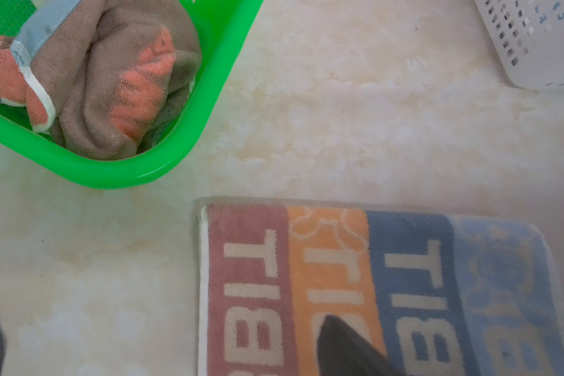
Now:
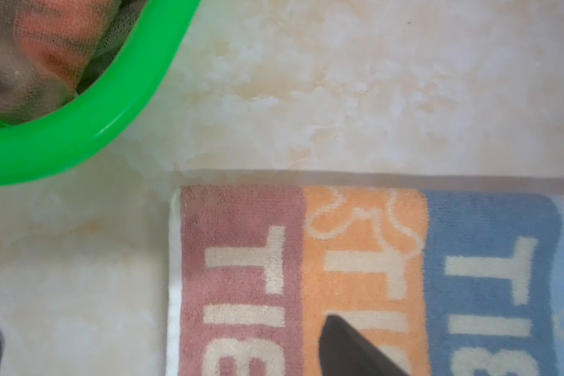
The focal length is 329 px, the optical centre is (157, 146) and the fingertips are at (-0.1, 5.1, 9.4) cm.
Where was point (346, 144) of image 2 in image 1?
[310, 187]
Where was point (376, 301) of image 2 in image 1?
[341, 283]
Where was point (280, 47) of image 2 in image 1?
[261, 127]
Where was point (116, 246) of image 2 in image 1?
[158, 256]
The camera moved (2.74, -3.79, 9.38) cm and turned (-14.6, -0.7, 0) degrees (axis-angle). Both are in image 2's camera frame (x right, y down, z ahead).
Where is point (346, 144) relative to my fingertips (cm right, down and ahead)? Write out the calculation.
In image 1: (310, 187)
Lens distortion: small, but non-square pixels can throw off triangulation
Depth by eye: about 19.1 cm
Right of the camera = (x - centre x) * depth / focal length = (346 - 157) * 19.1 / 329 = 11.0 cm
Down from the camera = (y - centre y) * depth / focal length = (144 - 146) * 19.1 / 329 = -0.1 cm
Offset = (right, down, depth) - fingertips = (11.0, -0.1, 19.1) - (-0.1, 5.1, 9.4) = (11.1, -5.2, 9.7) cm
Would the fingertips close on that exact spot? no
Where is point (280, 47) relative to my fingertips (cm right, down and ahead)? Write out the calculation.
In image 1: (261, 127)
Lens distortion: small
Corrected for the turn = (261, 127) rotated by (14.6, 0.7, 0) degrees = (271, 39)
Disparity in x = 271 - 280 = -9 px, too small to triangulate
Depth by eye: about 20.3 cm
Right of the camera: about 7.7 cm
Down from the camera: about -5.7 cm
Offset = (right, down, depth) - fingertips = (7.7, -5.7, 20.3) - (-0.1, 5.1, 9.4) = (7.8, -10.8, 10.9) cm
Would the fingertips close on that exact spot? no
